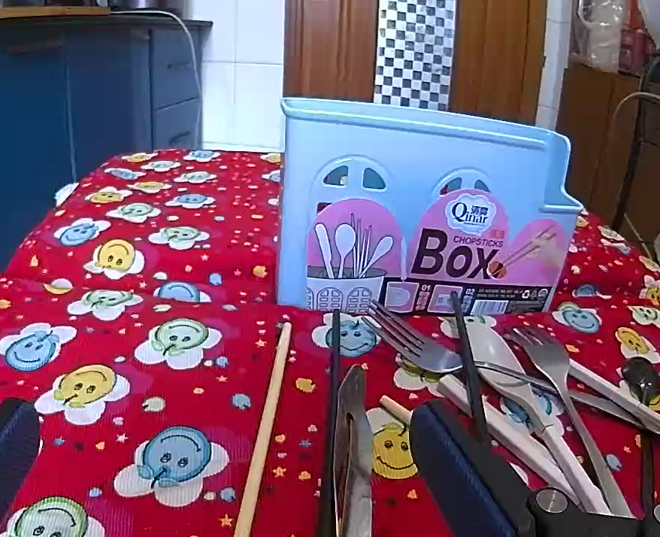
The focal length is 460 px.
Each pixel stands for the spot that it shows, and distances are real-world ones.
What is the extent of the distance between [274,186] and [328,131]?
0.717ft

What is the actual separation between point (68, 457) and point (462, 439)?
0.452ft

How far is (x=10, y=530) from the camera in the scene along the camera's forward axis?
0.356ft

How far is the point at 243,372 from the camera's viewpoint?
20.3 cm

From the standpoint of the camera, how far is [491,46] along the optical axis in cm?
134.3

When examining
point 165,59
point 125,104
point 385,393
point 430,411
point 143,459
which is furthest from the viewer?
point 165,59

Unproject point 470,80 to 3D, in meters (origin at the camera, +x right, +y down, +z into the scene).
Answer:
(0.486, -0.605, 1.403)

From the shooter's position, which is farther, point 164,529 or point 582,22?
point 582,22

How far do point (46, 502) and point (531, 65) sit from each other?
1.640m

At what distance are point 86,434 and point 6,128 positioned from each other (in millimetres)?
714

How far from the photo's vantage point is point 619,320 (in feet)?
0.911

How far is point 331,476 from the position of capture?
15.8 cm

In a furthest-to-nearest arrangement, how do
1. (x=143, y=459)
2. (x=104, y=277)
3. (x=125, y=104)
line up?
(x=125, y=104), (x=104, y=277), (x=143, y=459)

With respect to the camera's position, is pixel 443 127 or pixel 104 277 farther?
pixel 104 277

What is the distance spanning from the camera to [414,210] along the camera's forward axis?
0.239m

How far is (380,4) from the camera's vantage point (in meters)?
1.319

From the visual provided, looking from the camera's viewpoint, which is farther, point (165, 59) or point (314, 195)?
point (165, 59)

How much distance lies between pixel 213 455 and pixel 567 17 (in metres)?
1.634

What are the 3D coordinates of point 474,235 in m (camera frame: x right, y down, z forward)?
(0.081, -0.018, 0.250)

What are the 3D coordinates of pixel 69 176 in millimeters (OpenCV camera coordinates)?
(-531, -196, 840)

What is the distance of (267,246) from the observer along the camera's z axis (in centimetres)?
32.1

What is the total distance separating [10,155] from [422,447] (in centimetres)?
81.7

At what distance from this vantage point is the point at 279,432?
0.175 metres
